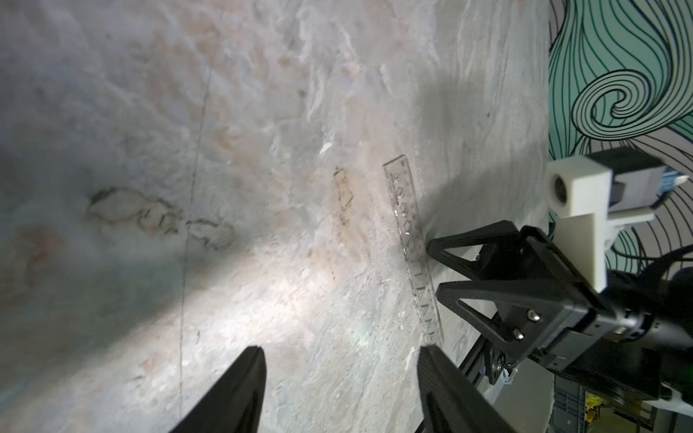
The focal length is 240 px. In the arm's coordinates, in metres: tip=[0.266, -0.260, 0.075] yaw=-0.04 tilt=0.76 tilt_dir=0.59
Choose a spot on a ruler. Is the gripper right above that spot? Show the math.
Ruler: pixel (400, 182)
Going straight down, the gripper lands at: (274, 304)
Gap right in the image ≈ 0.116 m
Gap up in the image ≈ 0.076 m
Image right, in the arm's axes = (cos(yaw), sin(yaw)) = (cos(-0.04), sin(-0.04)) = (0.999, -0.040)
Image up, in the arm's axes = (-sin(yaw), cos(yaw)) = (0.040, 0.999)
Move = gap right × image right + gap up × image up = 0.116 × (0.999, -0.040) + 0.076 × (0.040, 0.999) = (0.119, 0.071) m
Target = tip + move = (0.266, -0.260) + (0.119, 0.071) = (0.385, -0.189) m
Distance to move = √(0.119² + 0.071²) = 0.139 m
Lined up (within 0.02 m)? 0.139 ≥ 0.02, so no
